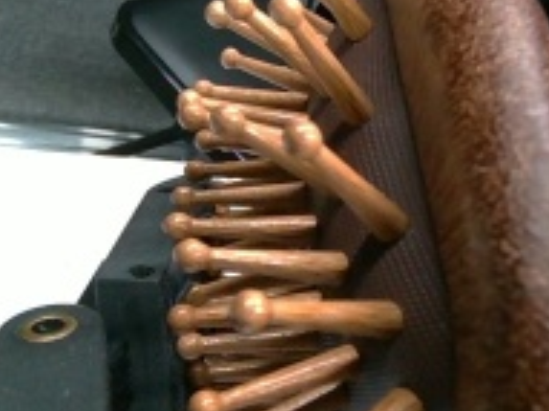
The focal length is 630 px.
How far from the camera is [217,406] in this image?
0.074 meters

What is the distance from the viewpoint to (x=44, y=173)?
0.394 meters

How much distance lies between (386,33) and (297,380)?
0.046m

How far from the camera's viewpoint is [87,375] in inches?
2.69

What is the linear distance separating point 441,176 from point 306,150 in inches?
0.62

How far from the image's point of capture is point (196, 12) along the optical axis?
1.010m

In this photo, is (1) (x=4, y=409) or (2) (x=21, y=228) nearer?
(1) (x=4, y=409)

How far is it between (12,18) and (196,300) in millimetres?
1586

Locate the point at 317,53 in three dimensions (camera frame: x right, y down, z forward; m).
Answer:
(0.006, -0.020, 0.083)

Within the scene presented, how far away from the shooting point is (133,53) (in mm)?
918

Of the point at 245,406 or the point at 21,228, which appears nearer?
the point at 245,406

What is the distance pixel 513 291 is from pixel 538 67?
0.074ft

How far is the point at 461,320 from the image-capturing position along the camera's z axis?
2.37 inches

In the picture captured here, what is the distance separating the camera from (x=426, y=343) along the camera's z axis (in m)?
0.066

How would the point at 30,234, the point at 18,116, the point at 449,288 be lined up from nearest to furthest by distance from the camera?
the point at 449,288
the point at 30,234
the point at 18,116

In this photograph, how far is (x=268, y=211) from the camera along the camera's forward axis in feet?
0.299

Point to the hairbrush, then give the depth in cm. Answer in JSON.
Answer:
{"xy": [469, 239], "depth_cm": 6.0}

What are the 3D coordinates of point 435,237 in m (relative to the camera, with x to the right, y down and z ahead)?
(0.017, 0.003, 0.066)
